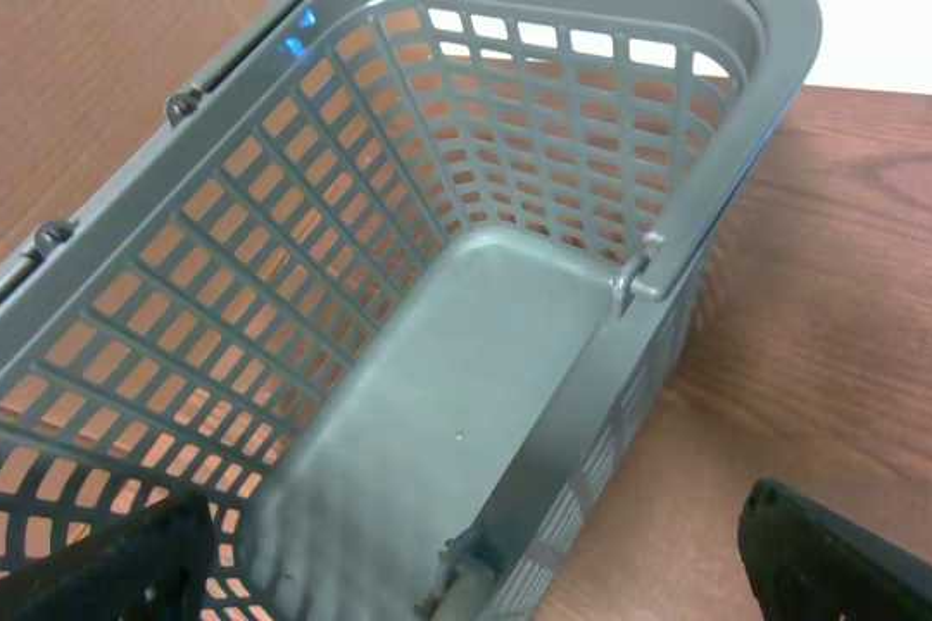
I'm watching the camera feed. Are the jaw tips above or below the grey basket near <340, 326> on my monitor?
below
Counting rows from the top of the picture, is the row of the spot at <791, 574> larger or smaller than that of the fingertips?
larger
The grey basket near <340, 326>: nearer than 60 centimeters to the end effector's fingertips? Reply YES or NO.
YES
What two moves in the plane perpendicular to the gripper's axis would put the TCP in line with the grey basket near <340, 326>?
11.1 centimeters to the left, then 14.3 centimeters down
